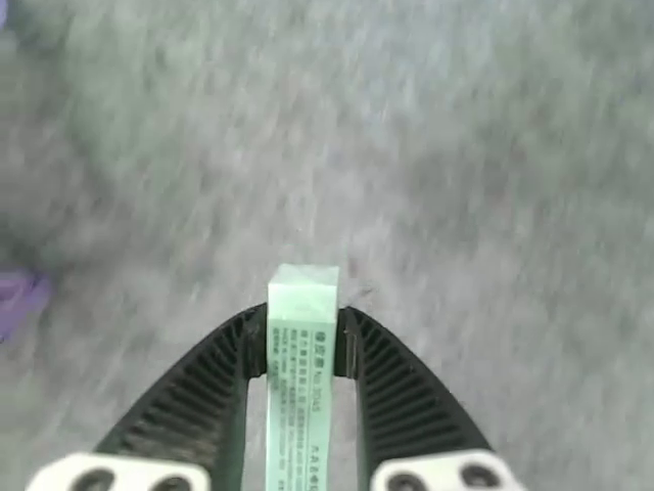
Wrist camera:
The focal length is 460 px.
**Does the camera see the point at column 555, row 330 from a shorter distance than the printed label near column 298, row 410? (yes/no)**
No.

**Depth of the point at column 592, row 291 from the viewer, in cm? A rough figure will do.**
About 21 cm.

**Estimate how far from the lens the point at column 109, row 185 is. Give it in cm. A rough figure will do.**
About 19 cm.

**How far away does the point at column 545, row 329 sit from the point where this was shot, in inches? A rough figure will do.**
About 8 in.

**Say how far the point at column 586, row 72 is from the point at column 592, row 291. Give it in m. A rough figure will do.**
About 0.09 m.

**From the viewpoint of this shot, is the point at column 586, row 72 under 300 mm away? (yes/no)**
Yes.

